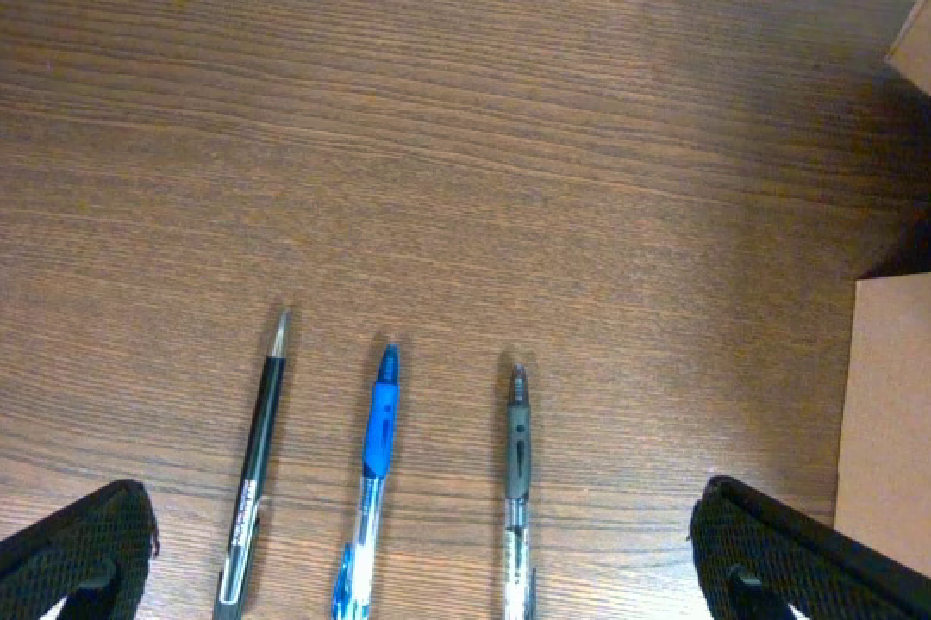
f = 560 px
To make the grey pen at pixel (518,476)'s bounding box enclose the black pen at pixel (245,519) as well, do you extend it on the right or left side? left
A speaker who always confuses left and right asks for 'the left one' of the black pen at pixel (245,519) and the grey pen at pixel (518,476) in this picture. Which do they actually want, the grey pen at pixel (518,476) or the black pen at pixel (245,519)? the grey pen
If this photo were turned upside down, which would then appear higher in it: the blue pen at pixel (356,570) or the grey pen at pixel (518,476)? the blue pen
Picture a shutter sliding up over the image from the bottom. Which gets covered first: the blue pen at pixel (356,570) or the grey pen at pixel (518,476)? the blue pen
